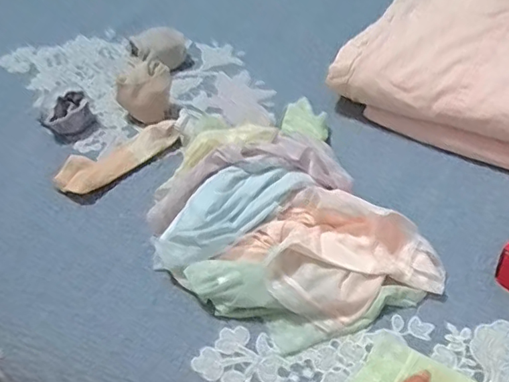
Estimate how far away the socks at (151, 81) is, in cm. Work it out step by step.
Edges: (164, 26), (136, 122)
Real size ≈ 12.8 cm
Size in pixels = √((164 - 136)² + (122 - 26)²) = 100 px
Focal length ≈ 530 px
Distance from the camera = focal length × real size / size in pixels = 530 × 12.8 / 100 = 67.8 cm
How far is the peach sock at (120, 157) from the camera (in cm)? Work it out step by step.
Edges: (53, 183), (179, 136)
Real size ≈ 15.7 cm
Size in pixels = √((179 - 53)² + (183 - 136)²) = 134 px
Distance from the camera = focal length × real size / size in pixels = 530 × 15.7 / 134 = 62.1 cm
